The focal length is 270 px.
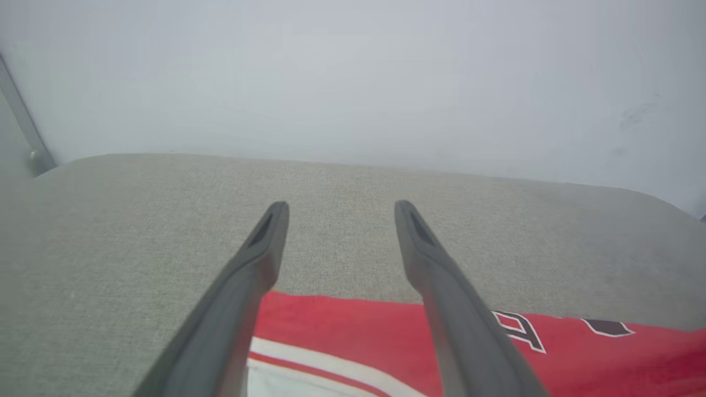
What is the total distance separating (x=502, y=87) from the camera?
568 mm

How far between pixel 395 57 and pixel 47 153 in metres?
0.831

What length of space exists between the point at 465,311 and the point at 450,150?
0.630m

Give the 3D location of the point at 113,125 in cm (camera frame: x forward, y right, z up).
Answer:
(58.0, -52.4, 13.9)

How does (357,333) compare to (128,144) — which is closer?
(357,333)

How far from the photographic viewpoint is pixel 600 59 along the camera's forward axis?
54.3 centimetres

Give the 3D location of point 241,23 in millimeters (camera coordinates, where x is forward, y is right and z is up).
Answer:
(486, -200, 299)

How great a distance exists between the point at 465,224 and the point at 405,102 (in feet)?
1.109

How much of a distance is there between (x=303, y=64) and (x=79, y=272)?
1.514ft

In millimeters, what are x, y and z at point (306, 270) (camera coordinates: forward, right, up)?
(244, -40, -74)

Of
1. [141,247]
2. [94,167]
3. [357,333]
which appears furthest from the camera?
[94,167]

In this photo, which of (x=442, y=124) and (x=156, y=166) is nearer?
(x=156, y=166)

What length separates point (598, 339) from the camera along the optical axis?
0.207m

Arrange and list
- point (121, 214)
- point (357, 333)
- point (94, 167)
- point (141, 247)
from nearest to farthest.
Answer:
point (357, 333), point (141, 247), point (121, 214), point (94, 167)

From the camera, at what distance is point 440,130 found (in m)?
0.613

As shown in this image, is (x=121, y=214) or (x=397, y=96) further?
(x=397, y=96)

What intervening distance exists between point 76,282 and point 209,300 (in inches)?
9.55

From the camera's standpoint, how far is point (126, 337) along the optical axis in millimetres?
180

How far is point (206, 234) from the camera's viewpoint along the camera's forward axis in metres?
0.269

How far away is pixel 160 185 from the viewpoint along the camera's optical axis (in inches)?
13.19

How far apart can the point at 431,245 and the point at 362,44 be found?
51.9cm

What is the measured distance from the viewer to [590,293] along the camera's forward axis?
25.6 centimetres

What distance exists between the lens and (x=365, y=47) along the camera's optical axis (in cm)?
51.6
